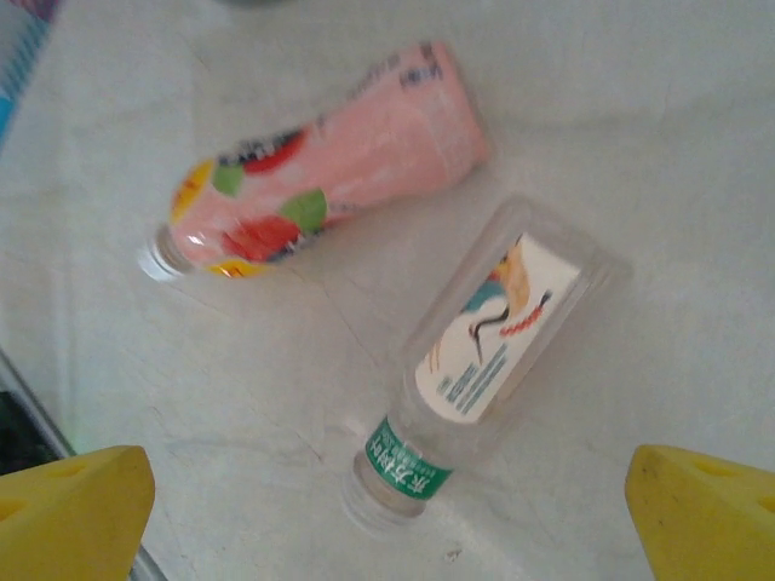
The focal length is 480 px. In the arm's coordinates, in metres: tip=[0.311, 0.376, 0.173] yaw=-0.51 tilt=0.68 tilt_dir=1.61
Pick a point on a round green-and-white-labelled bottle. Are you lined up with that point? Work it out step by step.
Round green-and-white-labelled bottle: at (497, 339)
Going straight down, the gripper lands at: (487, 407)
Error right in the image ~ 0.005 m
Error up in the image ~ 0.027 m
Image right, in the arm's axes = (cos(yaw), sin(yaw)) = (cos(-0.51), sin(-0.51)) = (0.873, -0.488)
Image up, in the arm's axes = (-sin(yaw), cos(yaw)) = (0.488, 0.873)
Move = error right * image right + error up * image up = 0.005 * (0.873, -0.488) + 0.027 * (0.488, 0.873) = (0.018, 0.021) m
Target = tip + move = (0.311, 0.376) + (0.018, 0.021) = (0.329, 0.397) m
Distance to move = sqrt(0.018**2 + 0.021**2) = 0.028 m
Lined up (within 0.02 m)? 0.028 >= 0.02, so no
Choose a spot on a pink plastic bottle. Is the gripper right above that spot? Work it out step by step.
Pink plastic bottle: at (328, 168)
Going straight down, the gripper lands at: (487, 407)
Error right in the image ~ -0.070 m
Error up in the image ~ 0.106 m
Image right, in the arm's axes = (cos(yaw), sin(yaw)) = (cos(-0.51), sin(-0.51)) = (0.873, -0.488)
Image up, in the arm's axes = (-sin(yaw), cos(yaw)) = (0.488, 0.873)
Move = error right * image right + error up * image up = -0.070 * (0.873, -0.488) + 0.106 * (0.488, 0.873) = (-0.009, 0.127) m
Target = tip + move = (0.311, 0.376) + (-0.009, 0.127) = (0.302, 0.503) m
Distance to move = sqrt((-0.009)**2 + 0.127**2) = 0.127 m
Lined up (within 0.02 m)? 0.127 >= 0.02, so no
